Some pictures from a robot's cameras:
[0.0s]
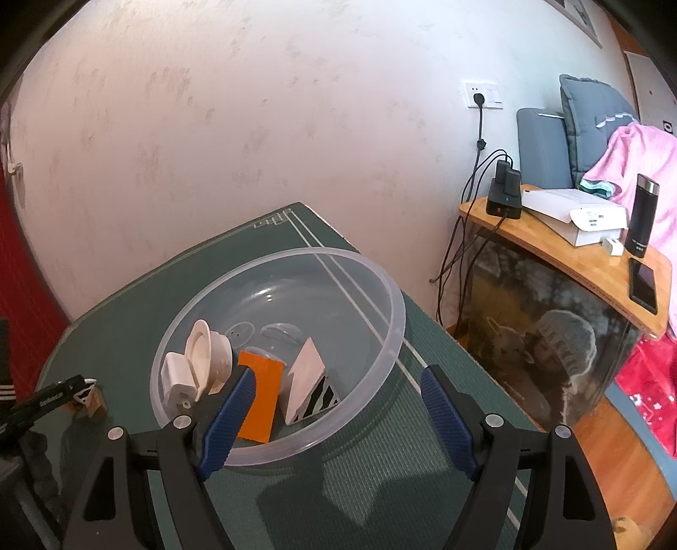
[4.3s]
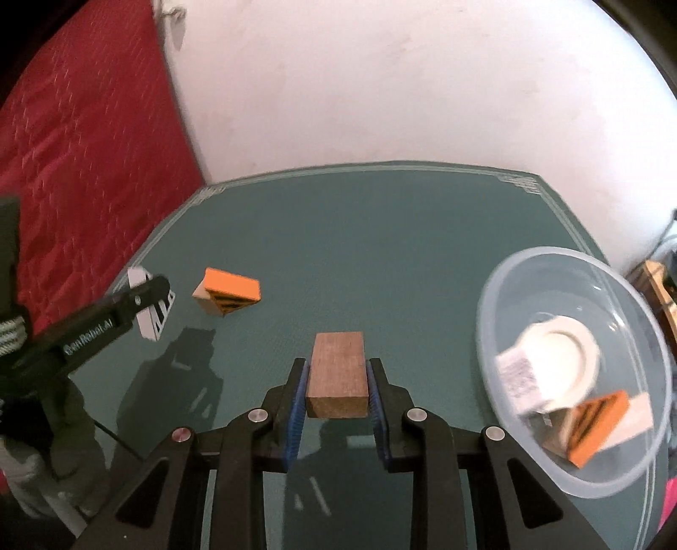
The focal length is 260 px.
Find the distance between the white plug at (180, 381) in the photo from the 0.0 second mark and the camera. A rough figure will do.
around 16cm

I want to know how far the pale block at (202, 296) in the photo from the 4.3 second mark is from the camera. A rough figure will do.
around 23cm

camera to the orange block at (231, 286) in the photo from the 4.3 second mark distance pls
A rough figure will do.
around 24cm

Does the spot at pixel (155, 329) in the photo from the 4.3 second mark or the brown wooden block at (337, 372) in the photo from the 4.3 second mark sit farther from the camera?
the spot at pixel (155, 329) in the photo from the 4.3 second mark

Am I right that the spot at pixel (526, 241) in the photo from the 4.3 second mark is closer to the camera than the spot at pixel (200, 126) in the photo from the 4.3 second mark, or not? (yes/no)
yes

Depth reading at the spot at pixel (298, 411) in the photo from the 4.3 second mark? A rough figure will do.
around 9cm

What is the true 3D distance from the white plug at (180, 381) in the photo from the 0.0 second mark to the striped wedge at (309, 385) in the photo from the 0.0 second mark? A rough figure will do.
around 10cm

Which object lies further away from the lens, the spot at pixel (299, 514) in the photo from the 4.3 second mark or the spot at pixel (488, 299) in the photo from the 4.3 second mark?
the spot at pixel (488, 299) in the photo from the 4.3 second mark

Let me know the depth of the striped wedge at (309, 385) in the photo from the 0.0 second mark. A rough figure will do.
around 15cm

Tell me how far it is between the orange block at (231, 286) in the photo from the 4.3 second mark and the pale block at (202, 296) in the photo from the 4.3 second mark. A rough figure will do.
around 3cm

